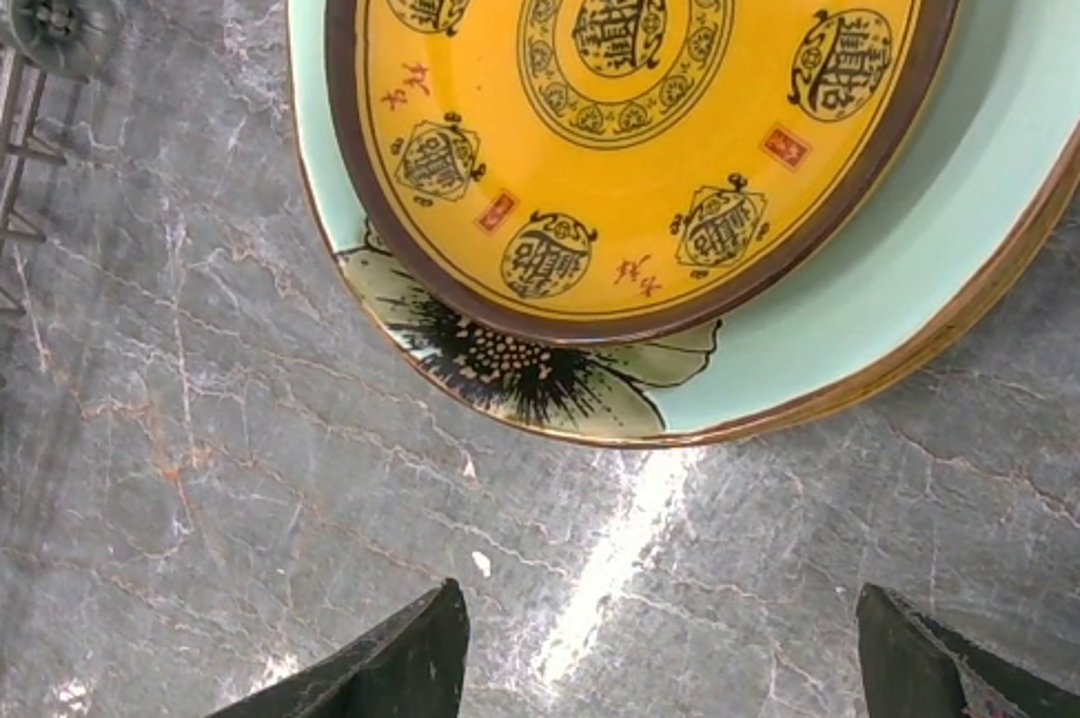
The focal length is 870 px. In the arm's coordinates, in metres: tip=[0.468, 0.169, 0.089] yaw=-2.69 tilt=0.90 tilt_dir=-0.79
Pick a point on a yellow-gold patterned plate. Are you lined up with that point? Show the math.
Yellow-gold patterned plate: at (595, 147)
Spot straight below the gripper: (776, 566)
Gap right in the picture ≈ -0.035 m
Gap up in the picture ≈ 0.099 m
Picture right, in the arm's axes = (cos(yaw), sin(yaw)) = (cos(-2.69), sin(-2.69)) = (-0.900, -0.436)
Picture up, in the arm's axes = (-sin(yaw), cos(yaw)) = (0.436, -0.900)
Move = gap right × picture right + gap up × picture up = -0.035 × (-0.900, -0.436) + 0.099 × (0.436, -0.900) = (0.075, -0.074) m
New position = tip + move = (0.468, 0.169) + (0.075, -0.074) = (0.543, 0.095) m
Length of the move = √(0.075² + (-0.074)²) = 0.105 m
Lined up (within 0.02 m)? 0.105 ≥ 0.02, so no
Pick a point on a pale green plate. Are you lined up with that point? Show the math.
Pale green plate: at (1043, 23)
Spot straight below the gripper: (776, 566)
Gap right in the picture ≈ 0.060 m
Gap up in the picture ≈ 0.104 m
Picture right, in the arm's axes = (cos(yaw), sin(yaw)) = (cos(-2.69), sin(-2.69)) = (-0.900, -0.436)
Picture up, in the arm's axes = (-sin(yaw), cos(yaw)) = (0.436, -0.900)
Move = gap right × picture right + gap up × picture up = 0.060 × (-0.900, -0.436) + 0.104 × (0.436, -0.900) = (-0.009, -0.120) m
New position = tip + move = (0.468, 0.169) + (-0.009, -0.120) = (0.459, 0.049) m
Length of the move = √((-0.009)² + (-0.120)²) = 0.120 m
Lined up (within 0.02 m)? 0.120 ≥ 0.02, so no
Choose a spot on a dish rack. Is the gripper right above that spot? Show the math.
Dish rack: at (38, 12)
Spot straight below the gripper: (776, 566)
Gap right in the picture ≈ -0.215 m
Gap up in the picture ≈ 0.162 m
Picture right, in the arm's axes = (cos(yaw), sin(yaw)) = (cos(-2.69), sin(-2.69)) = (-0.900, -0.436)
Picture up, in the arm's axes = (-sin(yaw), cos(yaw)) = (0.436, -0.900)
Move = gap right × picture right + gap up × picture up = -0.215 × (-0.900, -0.436) + 0.162 × (0.436, -0.900) = (0.264, -0.052) m
New position = tip + move = (0.468, 0.169) + (0.264, -0.052) = (0.732, 0.117) m
Length of the move = √(0.264² + (-0.052)²) = 0.269 m
Lined up (within 0.02 m)? 0.269 ≥ 0.02, so no
